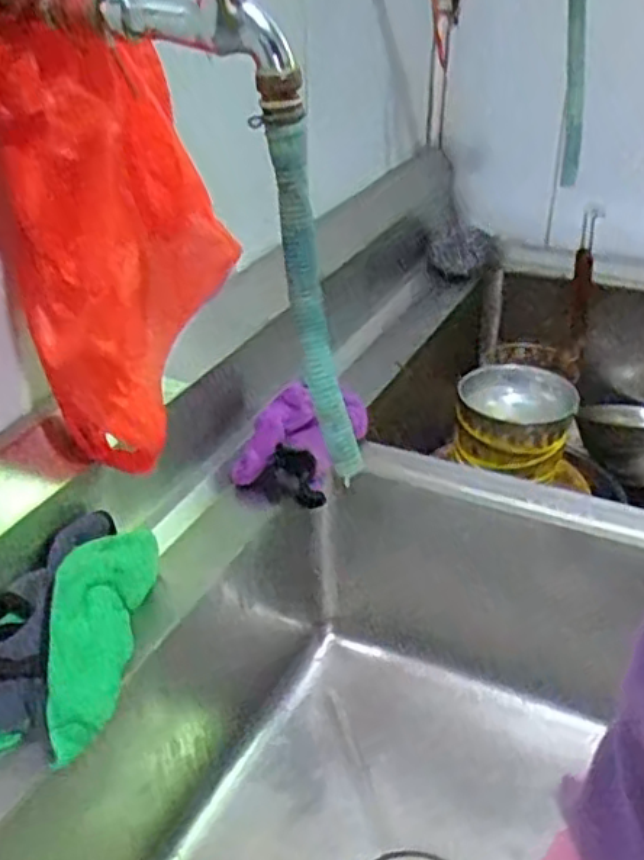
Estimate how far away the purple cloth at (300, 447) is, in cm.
80.8
